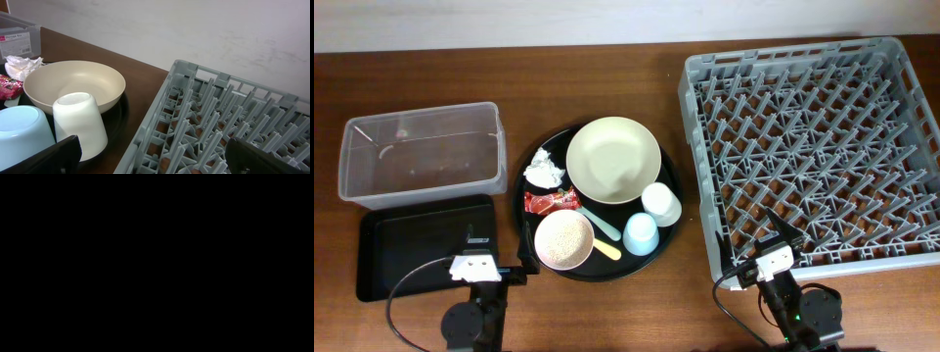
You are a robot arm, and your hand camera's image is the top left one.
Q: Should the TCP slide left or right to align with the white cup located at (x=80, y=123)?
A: left
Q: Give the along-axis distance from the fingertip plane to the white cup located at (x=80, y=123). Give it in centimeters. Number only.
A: 10.4
